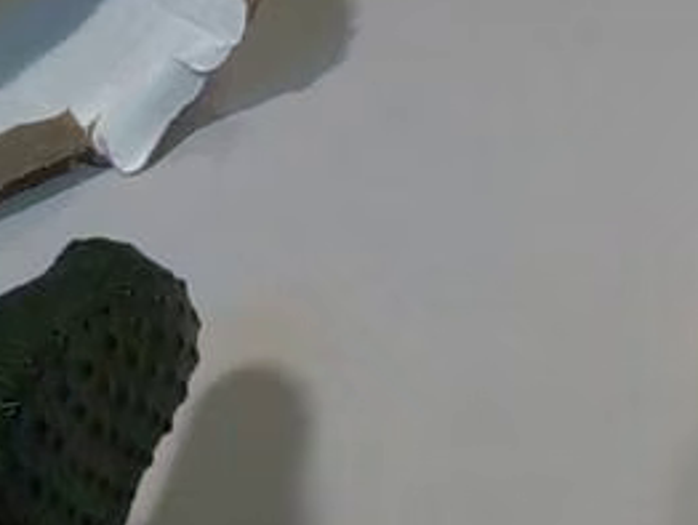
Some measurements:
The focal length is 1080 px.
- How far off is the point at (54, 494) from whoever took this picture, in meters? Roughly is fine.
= 0.08
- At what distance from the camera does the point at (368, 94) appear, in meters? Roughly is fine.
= 0.15
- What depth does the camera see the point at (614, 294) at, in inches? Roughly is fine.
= 5
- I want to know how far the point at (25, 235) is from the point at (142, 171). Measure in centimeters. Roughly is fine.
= 2
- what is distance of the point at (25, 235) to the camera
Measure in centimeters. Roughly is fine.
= 15
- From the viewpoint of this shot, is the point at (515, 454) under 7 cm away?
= no
